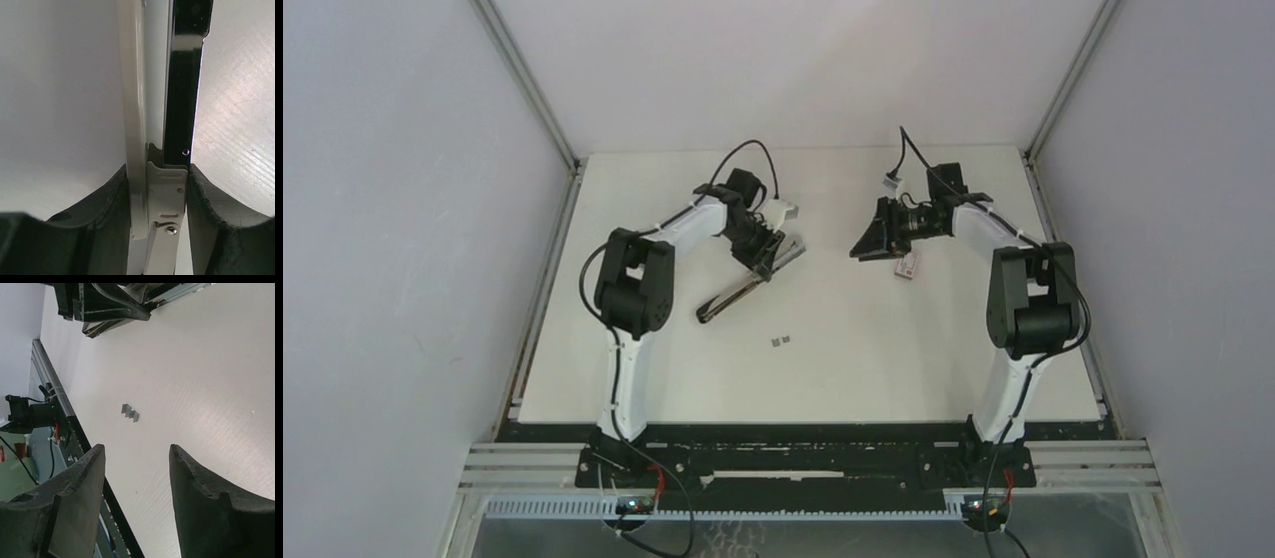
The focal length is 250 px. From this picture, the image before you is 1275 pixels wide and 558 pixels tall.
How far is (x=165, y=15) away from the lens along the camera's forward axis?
0.120 metres

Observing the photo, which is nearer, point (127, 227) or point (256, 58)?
point (127, 227)

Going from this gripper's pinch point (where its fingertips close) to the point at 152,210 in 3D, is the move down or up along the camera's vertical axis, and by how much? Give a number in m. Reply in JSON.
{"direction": "down", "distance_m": 0.021}

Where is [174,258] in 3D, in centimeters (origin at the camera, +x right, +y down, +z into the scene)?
(2.2, 7.1, 14.2)

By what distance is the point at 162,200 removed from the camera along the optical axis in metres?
0.130

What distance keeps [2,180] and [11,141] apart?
0.085ft

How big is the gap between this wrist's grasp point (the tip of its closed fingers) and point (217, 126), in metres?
0.046

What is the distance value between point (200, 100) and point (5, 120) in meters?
0.105

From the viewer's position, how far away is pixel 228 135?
158 mm

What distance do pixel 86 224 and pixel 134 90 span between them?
0.061 metres

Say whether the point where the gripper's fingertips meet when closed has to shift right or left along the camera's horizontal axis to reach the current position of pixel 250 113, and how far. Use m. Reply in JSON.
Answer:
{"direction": "right", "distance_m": 0.059}

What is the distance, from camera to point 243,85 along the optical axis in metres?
0.144

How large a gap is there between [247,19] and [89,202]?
12.1 centimetres

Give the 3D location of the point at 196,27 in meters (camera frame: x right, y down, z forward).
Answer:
(0.024, -0.045, 0.099)

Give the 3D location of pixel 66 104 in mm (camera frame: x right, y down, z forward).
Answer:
(-37, -17, 133)

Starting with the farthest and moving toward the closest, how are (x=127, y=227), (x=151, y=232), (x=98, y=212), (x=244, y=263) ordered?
(x=151, y=232) → (x=127, y=227) → (x=98, y=212) → (x=244, y=263)

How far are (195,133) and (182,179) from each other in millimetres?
40

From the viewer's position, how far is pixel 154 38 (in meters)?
0.123

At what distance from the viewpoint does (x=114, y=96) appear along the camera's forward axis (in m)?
0.135

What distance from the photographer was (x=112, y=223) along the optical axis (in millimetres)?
82

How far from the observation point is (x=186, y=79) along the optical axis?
107mm

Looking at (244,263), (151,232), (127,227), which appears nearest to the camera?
(244,263)

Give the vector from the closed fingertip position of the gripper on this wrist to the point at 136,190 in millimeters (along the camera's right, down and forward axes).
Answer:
(-14, 8, -24)

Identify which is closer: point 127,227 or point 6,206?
point 127,227

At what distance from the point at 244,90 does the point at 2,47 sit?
0.424 feet

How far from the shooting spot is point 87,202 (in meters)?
0.089
